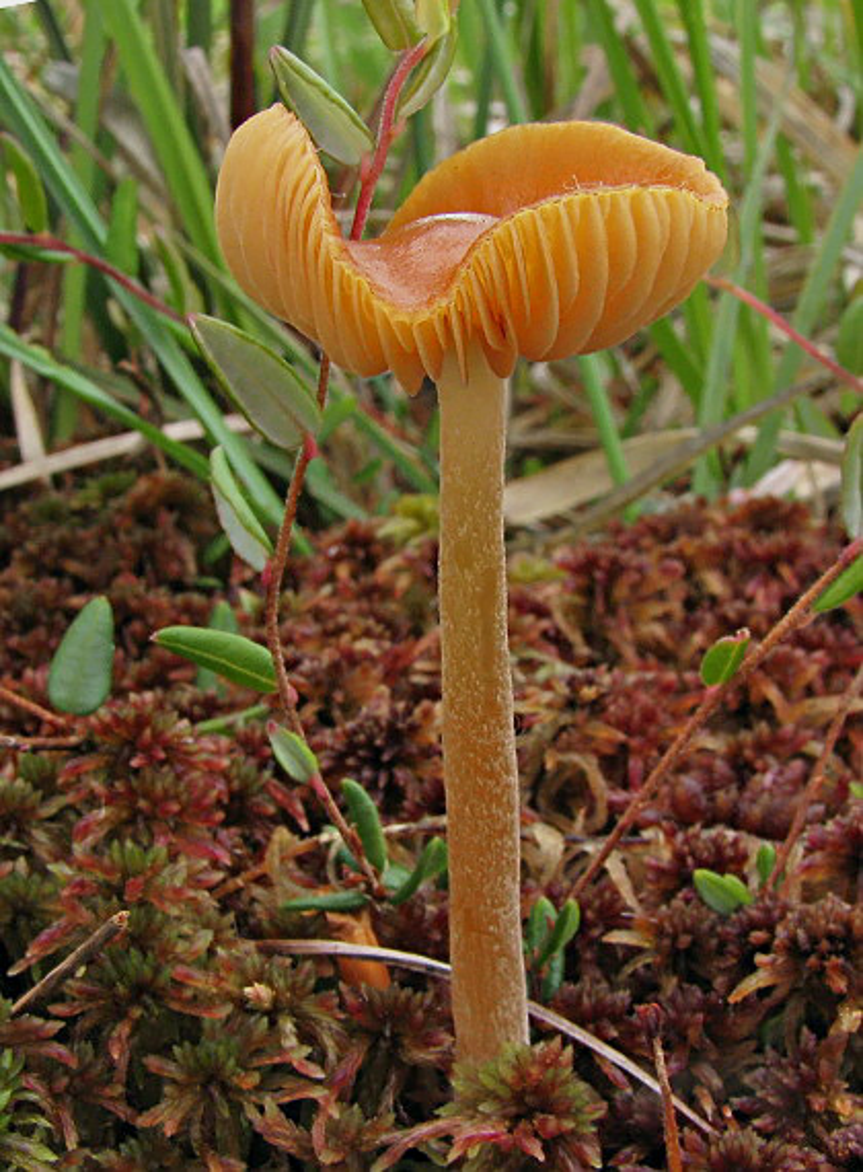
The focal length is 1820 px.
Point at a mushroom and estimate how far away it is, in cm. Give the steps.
Pixel: (471, 327)
Edge pixels: (471, 147), (479, 1059)
Size in the image = √((479 - 471)² + (1059 - 147)²) = 912 px
Actual size ≈ 5.9 cm
Depth = focal length × actual size / size in the image = 1820 × 5.9 / 912 = 11.8 cm
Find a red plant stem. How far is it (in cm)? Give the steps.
Pixel: (303, 467)
Edge pixels: (377, 893), (420, 42)
Size in the image = √((420 - 377)² + (893 - 42)²) = 852 px
Actual size ≈ 5.5 cm
Depth = focal length × actual size / size in the image = 1820 × 5.5 / 852 = 11.7 cm
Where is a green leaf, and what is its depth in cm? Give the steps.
Pixel: (257, 381)
Edge pixels: (196, 315), (305, 432)
Size in the image = √((305 - 196)² + (432 - 315)²) = 160 px
Actual size ≈ 1.1 cm
Depth = focal length × actual size / size in the image = 1820 × 1.1 / 160 = 12.5 cm
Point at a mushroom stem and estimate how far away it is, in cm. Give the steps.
Pixel: (481, 718)
Edge pixels: (469, 354), (488, 1057)
Size in the image = √((488 - 469)² + (1057 - 354)²) = 703 px
Actual size ≈ 5.0 cm
Depth = focal length × actual size / size in the image = 1820 × 5.0 / 703 = 12.9 cm
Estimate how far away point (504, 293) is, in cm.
11.3
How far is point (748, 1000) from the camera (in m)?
0.147
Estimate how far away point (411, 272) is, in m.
0.116
